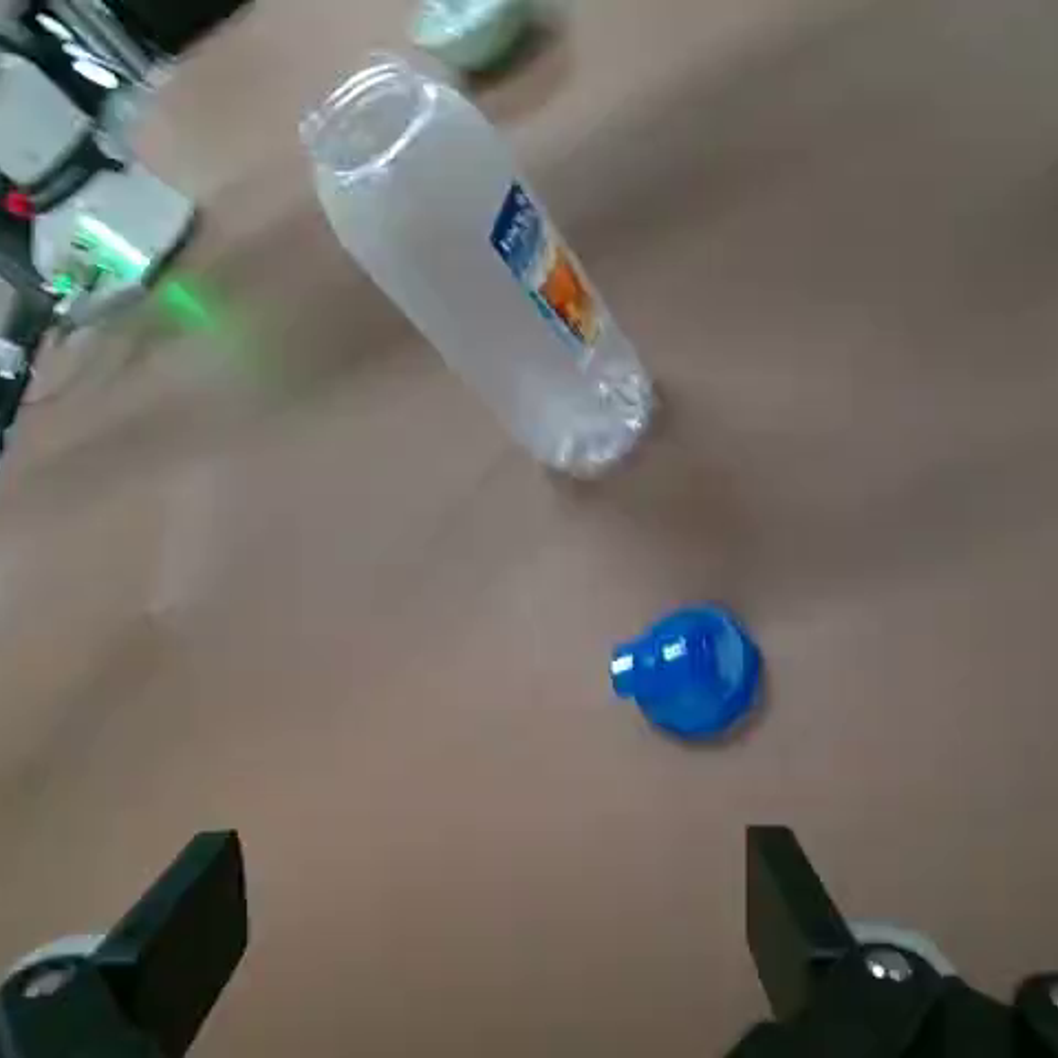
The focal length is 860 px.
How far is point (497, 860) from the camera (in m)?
0.423
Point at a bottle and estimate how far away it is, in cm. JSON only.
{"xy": [426, 199], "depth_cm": 37.3}
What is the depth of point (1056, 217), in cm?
45.0
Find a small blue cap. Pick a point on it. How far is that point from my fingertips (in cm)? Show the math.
Where the fingertips would meet: pixel (502, 831), depth: about 15.6 cm
Small blue cap: pixel (691, 673), depth: about 39.9 cm
Ahead = object depth - fingertip depth = 39.9 - 15.6 = 24.3 cm
Right of the fingertips: about 7.5 cm
Down from the fingertips: about 1.1 cm
Total distance = sqrt(ahead^2 + right^2 + down^2) = sqrt(24.3^2 + 7.5^2 + 1.1^2) = 25.5 cm
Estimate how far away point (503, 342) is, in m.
0.437
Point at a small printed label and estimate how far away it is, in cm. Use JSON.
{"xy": [530, 247], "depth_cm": 41.2}
